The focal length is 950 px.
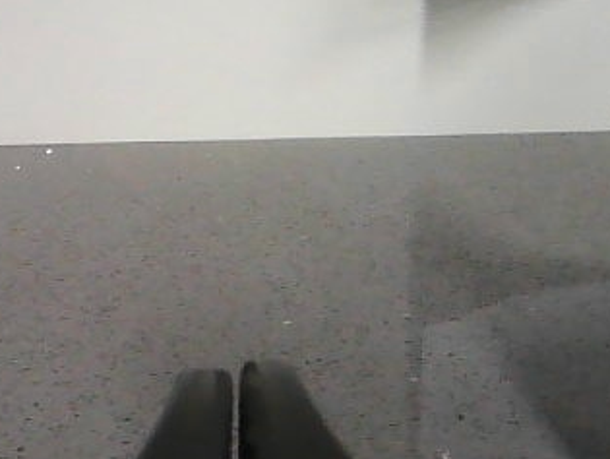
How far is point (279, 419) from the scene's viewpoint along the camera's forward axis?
101mm

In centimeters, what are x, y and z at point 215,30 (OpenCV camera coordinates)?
(-6.0, -13.5, 64.2)

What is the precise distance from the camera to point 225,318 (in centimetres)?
42.4

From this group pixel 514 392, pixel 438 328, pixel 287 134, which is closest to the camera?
pixel 514 392

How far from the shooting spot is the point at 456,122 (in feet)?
2.230

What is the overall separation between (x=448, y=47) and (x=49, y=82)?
0.275 m

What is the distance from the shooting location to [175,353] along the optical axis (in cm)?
39.6

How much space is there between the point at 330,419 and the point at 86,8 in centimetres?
38.2

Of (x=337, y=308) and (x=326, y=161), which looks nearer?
(x=337, y=308)

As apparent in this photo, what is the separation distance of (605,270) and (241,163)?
24.5 cm

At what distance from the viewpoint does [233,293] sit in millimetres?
448

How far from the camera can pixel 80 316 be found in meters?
0.425

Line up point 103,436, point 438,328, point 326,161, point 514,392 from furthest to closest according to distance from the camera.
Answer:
point 326,161 → point 438,328 → point 514,392 → point 103,436

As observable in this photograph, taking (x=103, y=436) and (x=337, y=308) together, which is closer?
(x=103, y=436)

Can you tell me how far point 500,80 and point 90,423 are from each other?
425mm

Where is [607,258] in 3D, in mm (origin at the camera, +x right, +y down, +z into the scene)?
(146, 14, 481)

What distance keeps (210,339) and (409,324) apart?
87 millimetres

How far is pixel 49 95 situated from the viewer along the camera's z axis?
2.124 ft

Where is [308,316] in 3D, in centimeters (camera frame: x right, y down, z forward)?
(0.2, 3.9, 42.7)

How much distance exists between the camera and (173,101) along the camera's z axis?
658 mm

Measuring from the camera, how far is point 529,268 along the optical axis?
473 millimetres

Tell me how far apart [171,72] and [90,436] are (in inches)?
14.14
